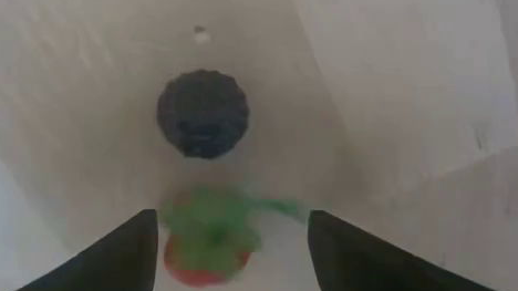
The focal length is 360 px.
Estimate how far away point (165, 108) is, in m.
0.100
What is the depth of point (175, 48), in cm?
9.9
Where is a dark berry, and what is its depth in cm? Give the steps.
Location: (203, 113)
Opposite edges: (179, 76), (228, 151)
Apparent span = √((228 − 179)² + (151 − 76)²) = 90 px
Actual span ≈ 2.5 cm
Depth = focal length × actual span / apparent span = 360 × 2.5 / 90 = 10.0 cm
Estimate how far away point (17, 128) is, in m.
0.107
